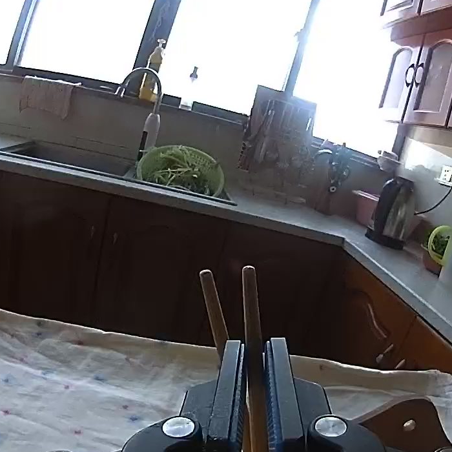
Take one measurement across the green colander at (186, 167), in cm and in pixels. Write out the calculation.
True size: about 30.6 cm
Edges: (140, 158), (224, 176)
Size in pixels = sqrt((224 - 140)^2 + (176 - 158)^2) = 86 px
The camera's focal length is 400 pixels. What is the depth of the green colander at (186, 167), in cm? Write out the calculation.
Depth = focal length * true size / size in pixels = 400 * 30.6 / 86 = 142.3 cm
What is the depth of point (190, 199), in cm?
111.8
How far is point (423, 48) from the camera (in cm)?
138.9
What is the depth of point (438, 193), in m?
1.623
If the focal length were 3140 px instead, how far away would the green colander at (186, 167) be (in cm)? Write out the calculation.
Depth = focal length * true size / size in pixels = 3140 * 30.6 / 86 = 1117.3 cm
